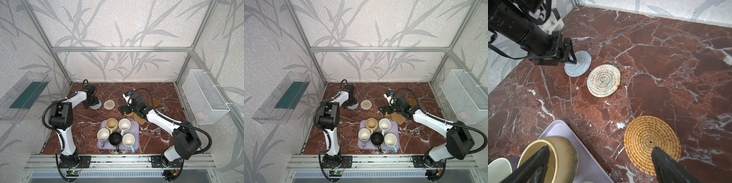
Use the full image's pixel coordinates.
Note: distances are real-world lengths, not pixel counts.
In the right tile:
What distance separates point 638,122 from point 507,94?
512 mm

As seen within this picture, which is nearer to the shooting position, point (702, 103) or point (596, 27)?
point (702, 103)

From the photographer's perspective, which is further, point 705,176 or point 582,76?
point 582,76

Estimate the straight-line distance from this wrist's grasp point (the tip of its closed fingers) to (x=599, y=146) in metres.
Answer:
0.168

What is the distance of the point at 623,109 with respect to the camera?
272 millimetres

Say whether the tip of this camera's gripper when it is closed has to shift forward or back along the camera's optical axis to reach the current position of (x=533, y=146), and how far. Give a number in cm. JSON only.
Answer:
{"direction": "forward", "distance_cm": 8.9}

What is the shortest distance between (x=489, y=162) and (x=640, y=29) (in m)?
0.638

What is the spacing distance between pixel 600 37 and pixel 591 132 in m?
0.333

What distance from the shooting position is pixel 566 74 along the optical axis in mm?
363

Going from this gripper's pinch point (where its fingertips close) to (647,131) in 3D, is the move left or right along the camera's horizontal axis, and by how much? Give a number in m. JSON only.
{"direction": "right", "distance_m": 0.092}

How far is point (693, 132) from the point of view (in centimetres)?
22.7

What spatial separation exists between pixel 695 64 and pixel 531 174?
1.204ft

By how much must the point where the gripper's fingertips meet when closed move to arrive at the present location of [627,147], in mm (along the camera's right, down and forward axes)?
(48, 64, 139)

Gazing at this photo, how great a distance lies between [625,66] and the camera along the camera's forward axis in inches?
12.89

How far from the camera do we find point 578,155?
24.1 cm

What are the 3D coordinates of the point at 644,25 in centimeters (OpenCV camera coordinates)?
(12.1, -21.8, 38.4)

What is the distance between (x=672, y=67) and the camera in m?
0.296

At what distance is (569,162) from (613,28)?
43.5cm

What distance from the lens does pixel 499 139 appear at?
0.994 ft

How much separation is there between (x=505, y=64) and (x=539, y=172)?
0.637 meters

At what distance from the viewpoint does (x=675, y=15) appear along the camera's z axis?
39.4cm

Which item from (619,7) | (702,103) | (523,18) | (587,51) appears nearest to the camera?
(523,18)

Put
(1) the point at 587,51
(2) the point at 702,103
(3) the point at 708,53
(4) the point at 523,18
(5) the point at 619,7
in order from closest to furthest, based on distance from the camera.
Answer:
(4) the point at 523,18
(2) the point at 702,103
(3) the point at 708,53
(1) the point at 587,51
(5) the point at 619,7

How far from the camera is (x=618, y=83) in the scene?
29.9 centimetres

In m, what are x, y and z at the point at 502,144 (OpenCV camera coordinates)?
(-0.348, 0.159, 0.294)

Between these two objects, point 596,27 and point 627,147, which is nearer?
point 627,147

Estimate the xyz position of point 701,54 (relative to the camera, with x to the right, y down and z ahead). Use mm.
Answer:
(235, -91, 296)
